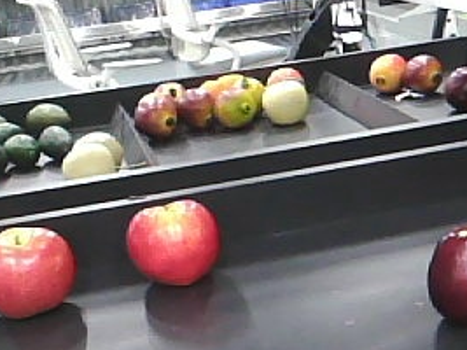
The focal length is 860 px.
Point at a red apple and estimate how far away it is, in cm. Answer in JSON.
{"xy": [25, 270], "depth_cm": 87.5}
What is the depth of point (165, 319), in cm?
86.7
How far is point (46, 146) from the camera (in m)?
1.51
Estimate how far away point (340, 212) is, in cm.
108.0
